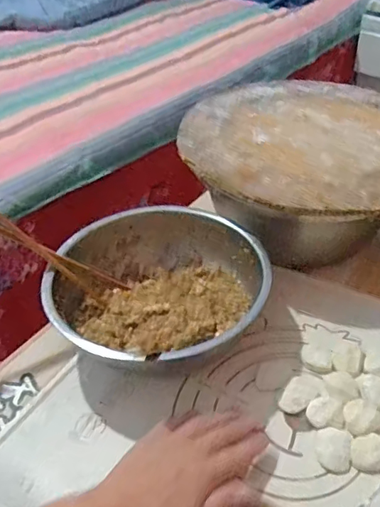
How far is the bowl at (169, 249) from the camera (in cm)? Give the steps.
Opposite edges: (39, 289), (271, 287)
True size ≈ 25.9 cm
Apparent size = √((271 − 39)² + (289 − 287)²) = 232 px
Focal length ≈ 500 px
Depth = focal length × true size / apparent size = 500 × 25.9 / 232 = 55.8 cm
